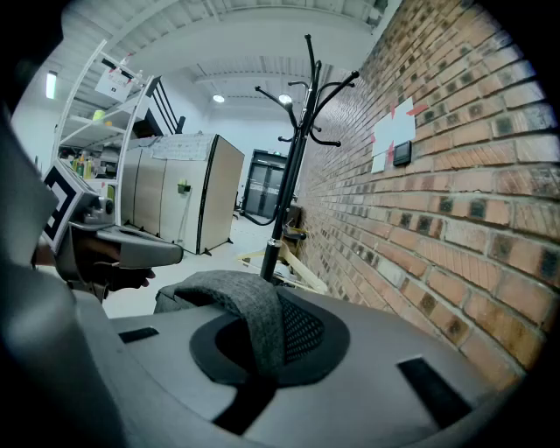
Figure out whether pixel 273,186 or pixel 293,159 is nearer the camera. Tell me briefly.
Pixel 293,159 is the nearer one.
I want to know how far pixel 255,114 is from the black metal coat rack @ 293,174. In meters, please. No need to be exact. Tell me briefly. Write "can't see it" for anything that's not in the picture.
Roughly 5.5 metres.
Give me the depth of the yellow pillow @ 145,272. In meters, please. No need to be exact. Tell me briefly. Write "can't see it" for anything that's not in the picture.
can't see it
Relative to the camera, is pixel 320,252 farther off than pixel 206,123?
No
